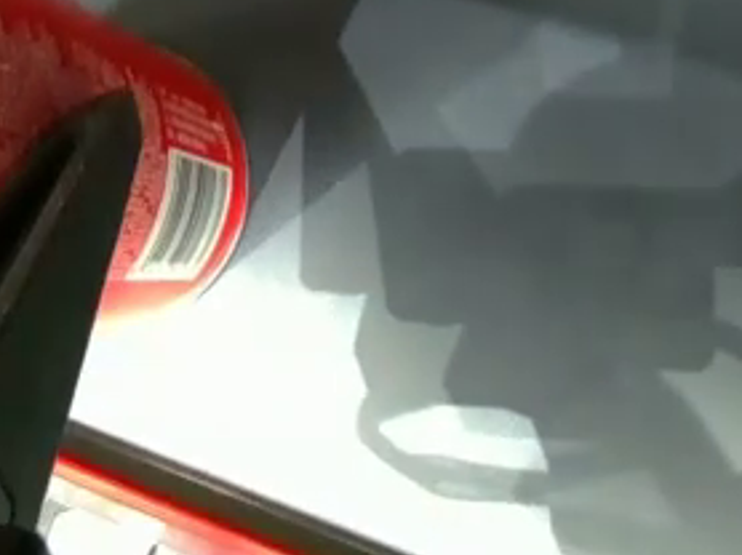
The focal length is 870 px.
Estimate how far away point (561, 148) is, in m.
0.20
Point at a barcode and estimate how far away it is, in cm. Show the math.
Pixel: (198, 180)
Opposite edges: (166, 278), (205, 161)
Size in the image = √((205 - 166)² + (278 - 161)²) = 123 px
Actual size ≈ 2.5 cm
Depth = focal length × actual size / size in the image = 870 × 2.5 / 123 = 17.7 cm
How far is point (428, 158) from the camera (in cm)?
20.5
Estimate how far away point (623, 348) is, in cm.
19.3
